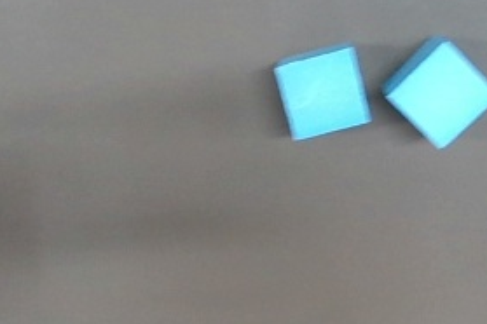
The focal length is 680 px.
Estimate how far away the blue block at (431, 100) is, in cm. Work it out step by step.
True size ≈ 6.1 cm
Edges: (411, 121), (469, 63)
Apparent size = sqrt((469 - 411)^2 + (121 - 63)^2) = 82 px
Depth = focal length * true size / apparent size = 680 * 6.1 / 82 = 50.6 cm
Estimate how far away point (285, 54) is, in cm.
57.1
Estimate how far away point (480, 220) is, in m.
0.597
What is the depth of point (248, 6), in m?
0.562
